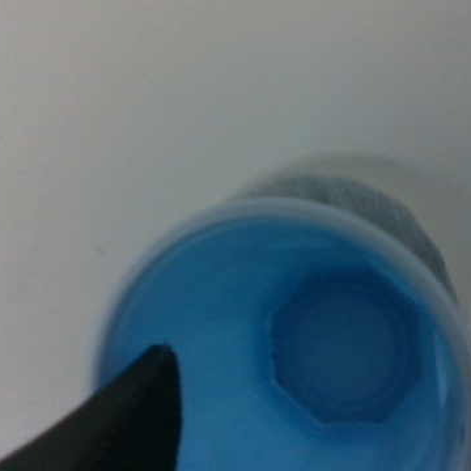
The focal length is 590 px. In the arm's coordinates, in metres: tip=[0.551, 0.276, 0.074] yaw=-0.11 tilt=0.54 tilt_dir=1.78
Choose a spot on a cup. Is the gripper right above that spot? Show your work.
Cup: pixel (302, 347)
Going straight down, the gripper lands at: (345, 378)
Offset right in the picture ~ -0.012 m
Offset up in the picture ~ 0.009 m
Picture right, in the arm's axes = (cos(yaw), sin(yaw)) = (cos(-0.11), sin(-0.11)) = (0.994, -0.110)
Picture up, in the arm's axes = (-sin(yaw), cos(yaw)) = (0.110, 0.994)
Move = offset right * picture right + offset up * picture up = -0.012 * (0.994, -0.110) + 0.009 * (0.110, 0.994) = (-0.011, 0.010) m
New position = tip + move = (0.551, 0.276) + (-0.011, 0.010) = (0.540, 0.286) m
Distance to move = sqrt((-0.011)**2 + 0.010**2) = 0.015 m
Lined up (within 0.02 m)? 0.015 < 0.02, so yes
